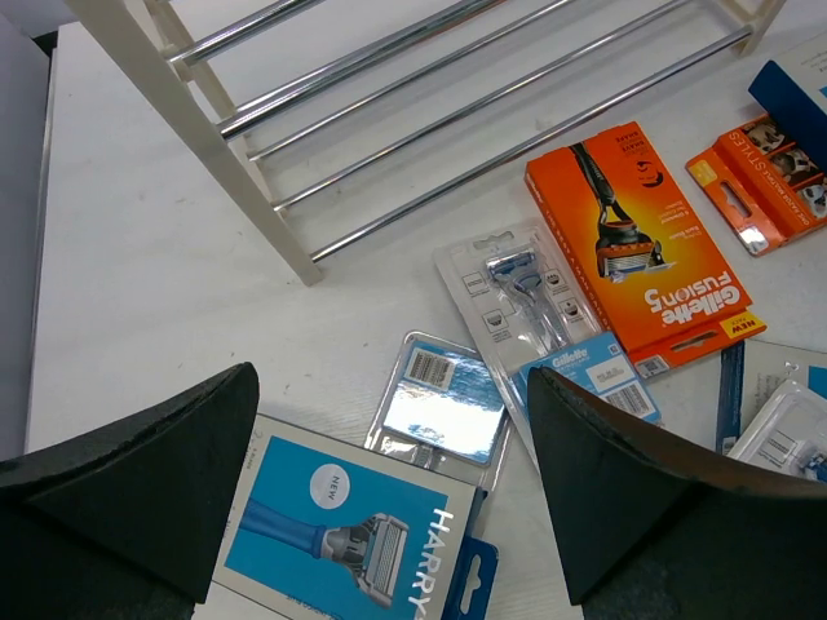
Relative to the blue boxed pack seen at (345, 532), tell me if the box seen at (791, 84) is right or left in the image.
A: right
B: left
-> A
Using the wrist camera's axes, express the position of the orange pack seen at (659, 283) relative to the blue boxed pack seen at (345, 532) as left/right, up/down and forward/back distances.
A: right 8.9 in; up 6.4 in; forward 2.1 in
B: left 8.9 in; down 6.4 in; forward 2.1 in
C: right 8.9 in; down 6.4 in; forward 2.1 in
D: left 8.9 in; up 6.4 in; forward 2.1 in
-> A
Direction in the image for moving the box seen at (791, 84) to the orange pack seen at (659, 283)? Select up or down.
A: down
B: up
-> A
